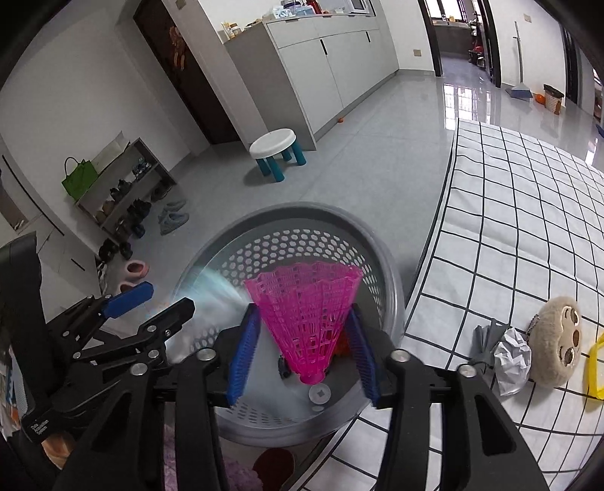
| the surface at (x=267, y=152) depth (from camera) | 1051 millimeters |
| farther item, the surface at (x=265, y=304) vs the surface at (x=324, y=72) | the surface at (x=324, y=72) |
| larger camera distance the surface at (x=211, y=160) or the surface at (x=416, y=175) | the surface at (x=211, y=160) |
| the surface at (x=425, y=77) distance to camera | 1758 millimeters |
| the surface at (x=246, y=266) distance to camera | 338 millimeters |
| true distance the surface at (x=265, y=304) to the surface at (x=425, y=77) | 2996 millimeters |
